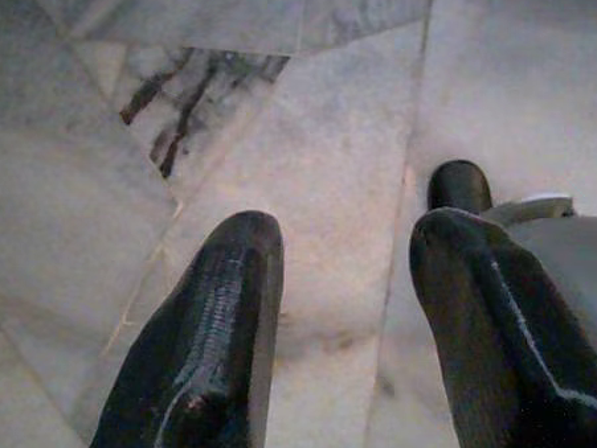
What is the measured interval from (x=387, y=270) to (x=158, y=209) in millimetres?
286

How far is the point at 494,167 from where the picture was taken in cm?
60.4

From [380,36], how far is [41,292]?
1.733 feet

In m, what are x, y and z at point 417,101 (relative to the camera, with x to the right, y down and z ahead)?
(0.137, -0.141, 0.610)

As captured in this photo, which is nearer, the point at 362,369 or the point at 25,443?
the point at 362,369

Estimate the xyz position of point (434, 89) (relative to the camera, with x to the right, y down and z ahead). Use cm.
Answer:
(15.6, -15.5, 60.6)

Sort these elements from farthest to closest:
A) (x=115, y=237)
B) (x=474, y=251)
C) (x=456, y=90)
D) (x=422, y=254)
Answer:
(x=115, y=237)
(x=456, y=90)
(x=422, y=254)
(x=474, y=251)

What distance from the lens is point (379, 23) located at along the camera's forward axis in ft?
1.996

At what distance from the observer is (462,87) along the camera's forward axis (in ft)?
1.974

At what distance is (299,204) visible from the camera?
63.9cm

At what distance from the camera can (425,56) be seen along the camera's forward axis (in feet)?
1.983

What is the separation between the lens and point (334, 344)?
0.648 meters

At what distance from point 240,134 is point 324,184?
4.63 inches

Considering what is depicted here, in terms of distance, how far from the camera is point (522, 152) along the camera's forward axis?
23.58 inches

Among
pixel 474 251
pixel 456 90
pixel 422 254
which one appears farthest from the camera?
pixel 456 90

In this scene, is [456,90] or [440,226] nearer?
[440,226]

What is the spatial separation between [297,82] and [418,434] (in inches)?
17.25

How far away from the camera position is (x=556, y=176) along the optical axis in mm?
597

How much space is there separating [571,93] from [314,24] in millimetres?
301

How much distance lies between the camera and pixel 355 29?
2.010 feet

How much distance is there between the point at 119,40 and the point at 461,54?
1.341ft

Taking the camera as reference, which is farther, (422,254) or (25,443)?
(25,443)

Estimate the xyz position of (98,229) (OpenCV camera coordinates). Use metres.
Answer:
(-0.248, 0.006, 0.681)
